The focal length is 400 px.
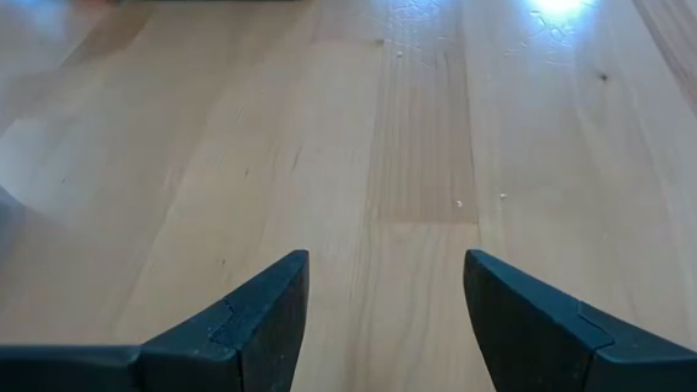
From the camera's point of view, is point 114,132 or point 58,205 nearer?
point 58,205

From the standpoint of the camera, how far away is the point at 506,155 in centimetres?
17.6

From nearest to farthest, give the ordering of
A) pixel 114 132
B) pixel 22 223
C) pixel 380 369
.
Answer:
pixel 380 369 → pixel 22 223 → pixel 114 132

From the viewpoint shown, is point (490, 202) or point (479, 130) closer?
point (490, 202)

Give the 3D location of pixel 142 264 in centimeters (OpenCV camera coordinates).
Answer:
(-9.0, 3.0, 17.3)

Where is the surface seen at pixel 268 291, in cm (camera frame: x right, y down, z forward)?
(-1.6, 1.9, 7.8)

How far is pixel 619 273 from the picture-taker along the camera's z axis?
138mm

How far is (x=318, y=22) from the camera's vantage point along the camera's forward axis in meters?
0.266

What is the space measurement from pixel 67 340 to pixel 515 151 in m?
0.202

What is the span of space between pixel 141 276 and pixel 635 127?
0.224m

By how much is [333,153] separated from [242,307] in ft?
0.425

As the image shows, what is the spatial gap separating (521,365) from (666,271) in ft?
0.317

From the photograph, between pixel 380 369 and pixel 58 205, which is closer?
pixel 380 369

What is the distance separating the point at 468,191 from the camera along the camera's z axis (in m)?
0.169

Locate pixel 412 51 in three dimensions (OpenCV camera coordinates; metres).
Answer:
(0.037, -0.084, 0.231)

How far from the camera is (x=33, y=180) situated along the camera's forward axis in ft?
0.715

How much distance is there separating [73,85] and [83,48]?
1.92 inches

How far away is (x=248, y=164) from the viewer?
19.9 centimetres

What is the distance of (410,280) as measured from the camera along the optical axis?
0.150m

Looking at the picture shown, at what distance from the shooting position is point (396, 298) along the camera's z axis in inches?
5.76

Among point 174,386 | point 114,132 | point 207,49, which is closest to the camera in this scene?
point 174,386

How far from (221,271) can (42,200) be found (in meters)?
0.120

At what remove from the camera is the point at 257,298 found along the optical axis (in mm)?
75
